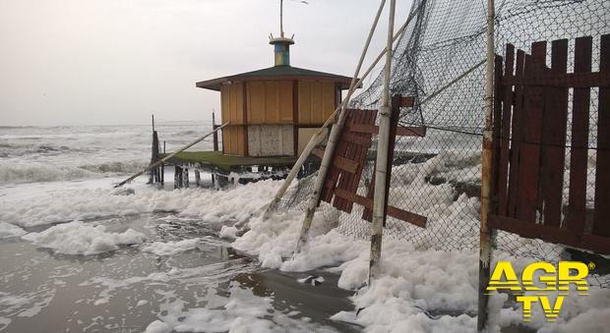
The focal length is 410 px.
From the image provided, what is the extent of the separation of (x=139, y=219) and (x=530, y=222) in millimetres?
8836

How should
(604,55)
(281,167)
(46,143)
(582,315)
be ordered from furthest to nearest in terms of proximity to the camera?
1. (46,143)
2. (281,167)
3. (582,315)
4. (604,55)

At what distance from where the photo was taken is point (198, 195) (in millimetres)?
11828

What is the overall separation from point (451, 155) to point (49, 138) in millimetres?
51822

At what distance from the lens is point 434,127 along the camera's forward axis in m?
4.85

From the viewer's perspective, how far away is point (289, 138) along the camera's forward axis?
13.8 m

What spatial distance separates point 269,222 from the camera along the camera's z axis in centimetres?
722

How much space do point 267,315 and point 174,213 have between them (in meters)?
6.78

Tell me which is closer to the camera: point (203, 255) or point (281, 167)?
point (203, 255)

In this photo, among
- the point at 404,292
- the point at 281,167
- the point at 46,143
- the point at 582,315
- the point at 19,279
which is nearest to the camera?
the point at 582,315

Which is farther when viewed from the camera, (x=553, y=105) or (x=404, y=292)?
(x=404, y=292)

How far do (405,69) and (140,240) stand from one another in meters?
5.72

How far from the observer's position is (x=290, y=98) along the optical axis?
13469 millimetres

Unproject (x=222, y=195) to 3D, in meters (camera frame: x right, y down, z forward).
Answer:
(-2.19, 0.79, 10.95)

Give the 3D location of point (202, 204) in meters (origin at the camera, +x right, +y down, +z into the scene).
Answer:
(-2.72, 1.02, 10.88)

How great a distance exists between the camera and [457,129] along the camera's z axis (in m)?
5.29

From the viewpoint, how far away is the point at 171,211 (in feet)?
35.5

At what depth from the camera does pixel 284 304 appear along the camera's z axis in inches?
187

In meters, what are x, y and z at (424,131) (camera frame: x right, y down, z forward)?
(1.47, -0.44, 5.06)

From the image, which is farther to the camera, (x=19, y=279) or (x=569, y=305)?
(x=19, y=279)

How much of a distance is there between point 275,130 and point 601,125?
11.1 meters

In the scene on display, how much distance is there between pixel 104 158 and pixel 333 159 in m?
32.6

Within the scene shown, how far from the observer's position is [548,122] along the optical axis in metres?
3.38
